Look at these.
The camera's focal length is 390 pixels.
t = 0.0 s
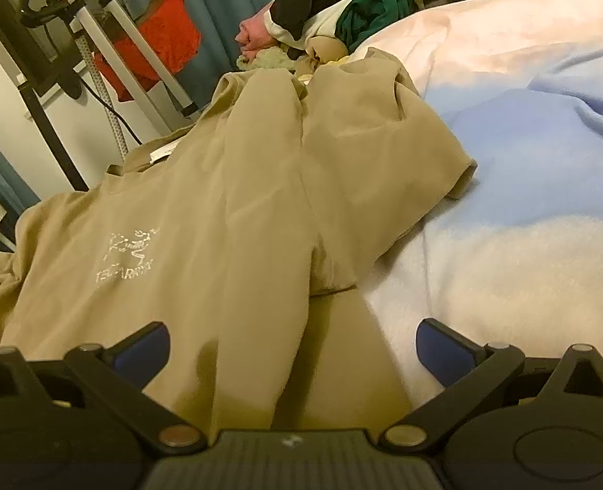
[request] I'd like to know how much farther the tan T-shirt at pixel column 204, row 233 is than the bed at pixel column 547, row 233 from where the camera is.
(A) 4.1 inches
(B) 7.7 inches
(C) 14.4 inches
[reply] (A)
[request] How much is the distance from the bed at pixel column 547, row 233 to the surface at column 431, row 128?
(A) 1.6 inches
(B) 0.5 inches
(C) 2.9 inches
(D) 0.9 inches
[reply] (C)
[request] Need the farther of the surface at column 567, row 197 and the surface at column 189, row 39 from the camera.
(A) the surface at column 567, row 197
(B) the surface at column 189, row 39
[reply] (B)
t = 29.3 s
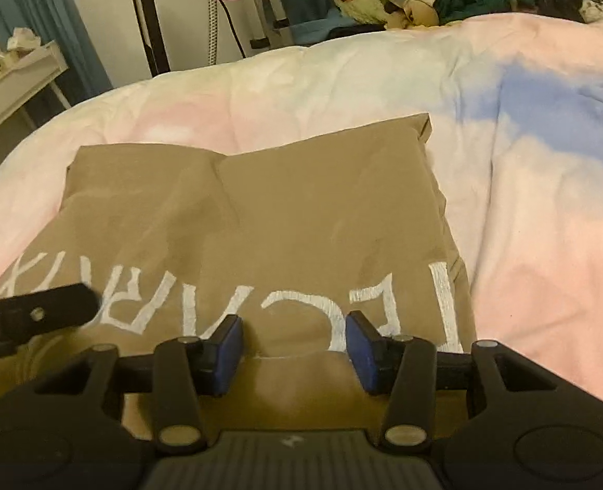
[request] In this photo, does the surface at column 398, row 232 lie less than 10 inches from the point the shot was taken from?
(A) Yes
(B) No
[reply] (A)
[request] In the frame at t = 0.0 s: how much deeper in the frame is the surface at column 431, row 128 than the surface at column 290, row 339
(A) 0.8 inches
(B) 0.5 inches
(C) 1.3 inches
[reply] (C)
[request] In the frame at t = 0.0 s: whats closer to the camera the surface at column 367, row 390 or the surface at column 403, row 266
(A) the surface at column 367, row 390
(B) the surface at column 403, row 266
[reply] (A)
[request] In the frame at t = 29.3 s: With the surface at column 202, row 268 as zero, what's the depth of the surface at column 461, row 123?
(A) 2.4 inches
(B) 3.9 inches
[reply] (B)
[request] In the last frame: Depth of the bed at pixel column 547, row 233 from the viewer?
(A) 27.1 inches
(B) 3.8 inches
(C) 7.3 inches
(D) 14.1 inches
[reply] (C)
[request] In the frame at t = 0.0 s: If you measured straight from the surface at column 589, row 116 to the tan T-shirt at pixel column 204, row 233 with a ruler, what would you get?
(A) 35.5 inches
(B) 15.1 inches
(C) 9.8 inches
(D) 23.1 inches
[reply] (C)
